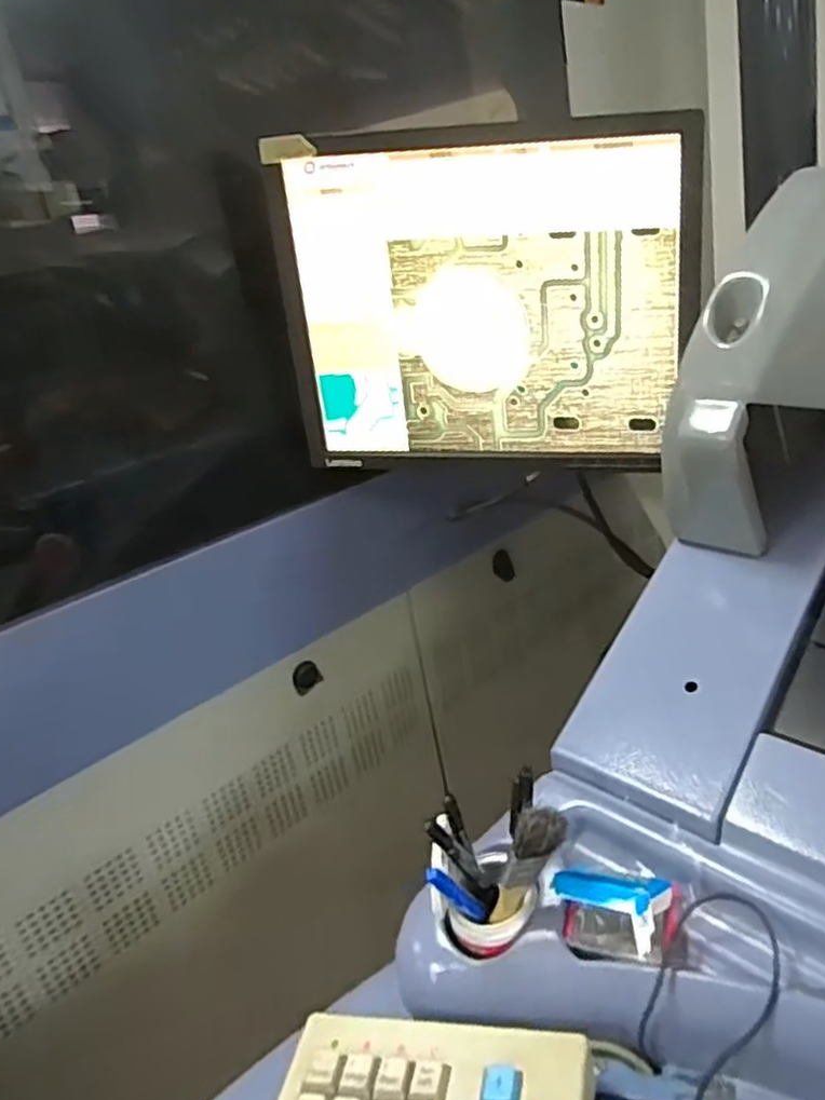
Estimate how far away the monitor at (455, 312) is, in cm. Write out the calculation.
Edges: (281, 289), (702, 289)
Real size: about 37.9 cm
Size in the image = 702 - 281 = 421 px
Focal length: about 750 px
Distance from the camera = focal length * real size / size in the image = 750 * 37.9 / 421 = 67.5 cm
